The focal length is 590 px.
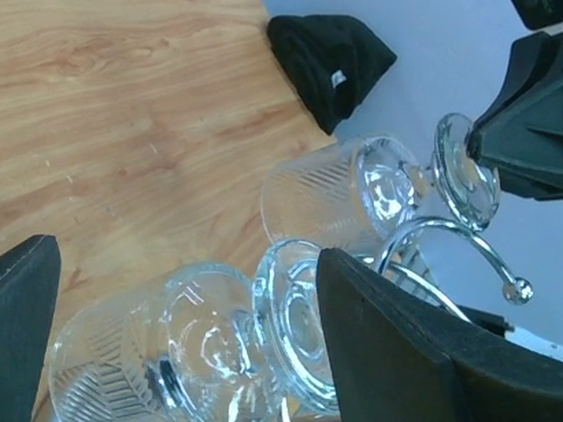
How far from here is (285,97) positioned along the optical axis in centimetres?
76.2

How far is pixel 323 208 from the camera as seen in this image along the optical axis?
12.95 inches

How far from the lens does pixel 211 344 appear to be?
21.0 centimetres

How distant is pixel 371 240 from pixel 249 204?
30.3 cm

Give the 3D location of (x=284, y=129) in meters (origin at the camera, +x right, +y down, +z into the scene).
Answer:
(0.001, -0.100, 0.730)

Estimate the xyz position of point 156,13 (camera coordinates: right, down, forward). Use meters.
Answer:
(-0.131, -0.208, 0.600)

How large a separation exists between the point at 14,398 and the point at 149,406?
0.325ft

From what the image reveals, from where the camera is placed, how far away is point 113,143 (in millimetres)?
483

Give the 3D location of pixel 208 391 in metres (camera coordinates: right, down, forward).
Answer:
(-0.026, 0.062, 0.205)

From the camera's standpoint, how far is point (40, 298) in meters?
0.127

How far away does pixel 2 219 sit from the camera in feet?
1.225

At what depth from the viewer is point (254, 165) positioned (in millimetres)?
647

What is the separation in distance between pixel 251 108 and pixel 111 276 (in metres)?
0.314

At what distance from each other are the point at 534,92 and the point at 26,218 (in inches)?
12.64

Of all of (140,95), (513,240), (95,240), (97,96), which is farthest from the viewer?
(513,240)

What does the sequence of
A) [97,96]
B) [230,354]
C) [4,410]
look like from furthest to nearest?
1. [97,96]
2. [230,354]
3. [4,410]

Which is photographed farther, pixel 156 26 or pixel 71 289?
pixel 156 26

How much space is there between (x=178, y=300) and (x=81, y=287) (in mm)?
226

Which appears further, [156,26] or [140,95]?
[156,26]

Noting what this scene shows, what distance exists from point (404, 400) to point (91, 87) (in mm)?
452

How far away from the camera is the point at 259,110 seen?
2.290 ft

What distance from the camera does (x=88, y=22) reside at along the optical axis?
510mm

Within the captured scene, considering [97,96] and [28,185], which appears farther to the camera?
[97,96]
